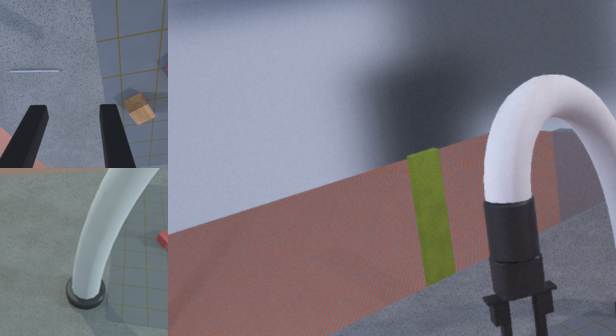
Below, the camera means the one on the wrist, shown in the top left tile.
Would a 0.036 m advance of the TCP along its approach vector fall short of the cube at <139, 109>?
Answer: Yes
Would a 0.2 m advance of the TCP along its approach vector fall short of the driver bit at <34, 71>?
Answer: No
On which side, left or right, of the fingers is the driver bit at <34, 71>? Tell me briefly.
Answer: The lateral correction needed for the driver bit at <34, 71> is to the left.
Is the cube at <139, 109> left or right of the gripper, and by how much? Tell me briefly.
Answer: Taken left-right from the claw, the cube at <139, 109> is located 87 mm right.
